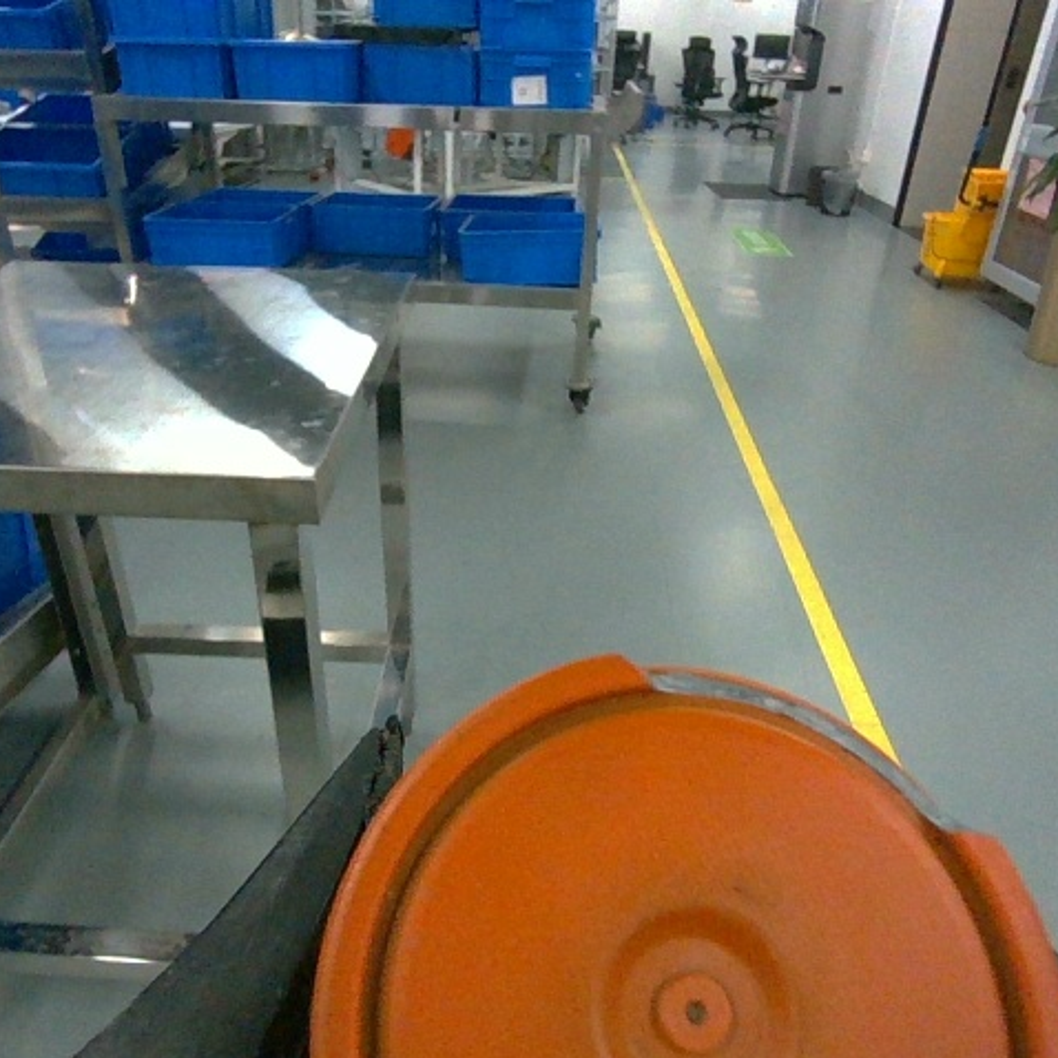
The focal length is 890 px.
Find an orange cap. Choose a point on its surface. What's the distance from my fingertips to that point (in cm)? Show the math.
Where the fingertips would meet: pixel (571, 753), depth ≈ 10.1 cm
Orange cap: pixel (654, 853), depth ≈ 6.7 cm
Ahead = object depth − fingertip depth = 6.7 − 10.1 = -3.4 cm
Right of the fingertips ≈ 0.3 cm
Down from the fingertips ≈ 0.0 cm
Total distance = √(ahead² + right² + down²) = √((-3.4)² + 0.3² + 0.0²) = 3.4 cm
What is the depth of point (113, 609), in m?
1.441
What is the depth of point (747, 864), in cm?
6.8
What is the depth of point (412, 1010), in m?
0.064
